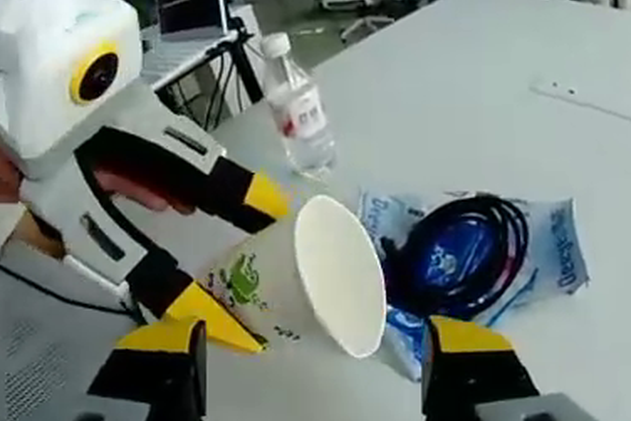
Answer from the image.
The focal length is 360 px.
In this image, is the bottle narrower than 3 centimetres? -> no
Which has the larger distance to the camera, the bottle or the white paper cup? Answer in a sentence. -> Given the bottle and the white paper cup, the farther one from the lens is the bottle.
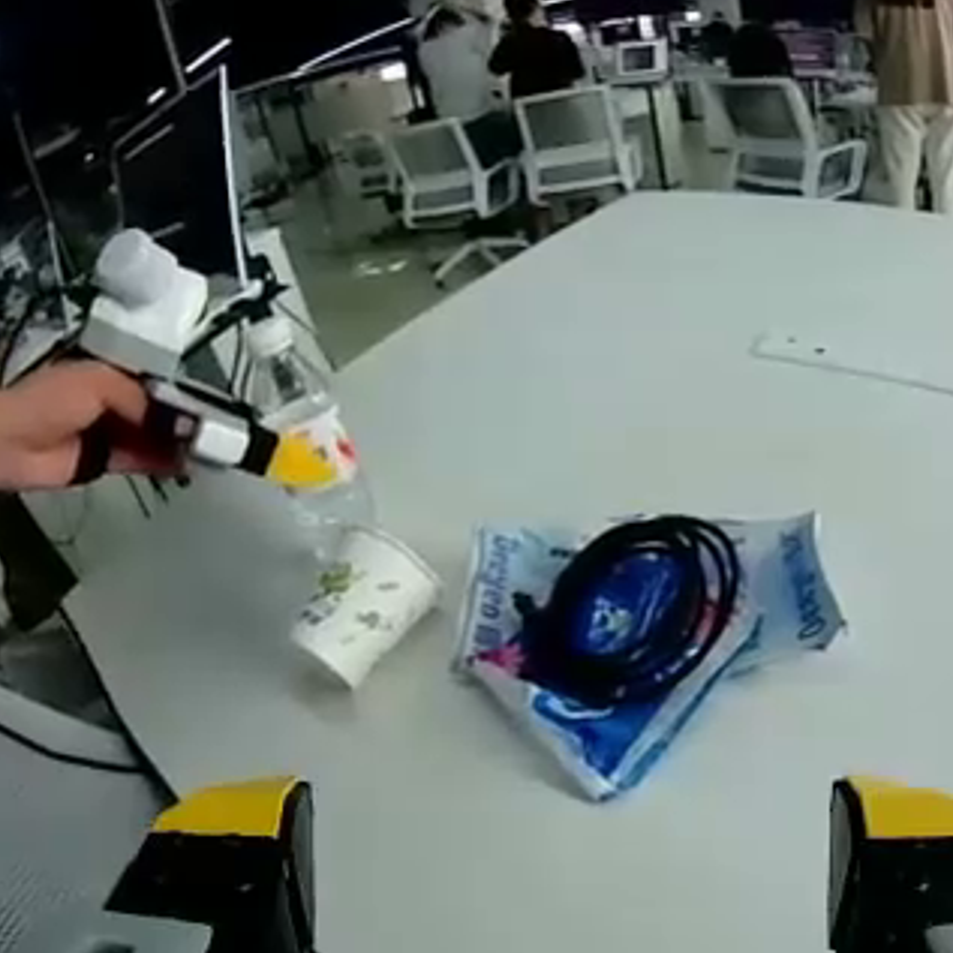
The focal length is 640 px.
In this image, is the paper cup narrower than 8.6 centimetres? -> yes
